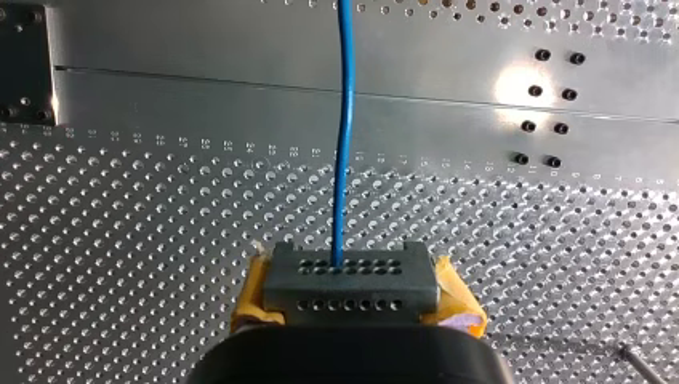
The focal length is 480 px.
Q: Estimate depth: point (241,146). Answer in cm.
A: ~43.7 cm
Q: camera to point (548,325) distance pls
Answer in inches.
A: ~19.5 in
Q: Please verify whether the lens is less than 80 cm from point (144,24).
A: yes
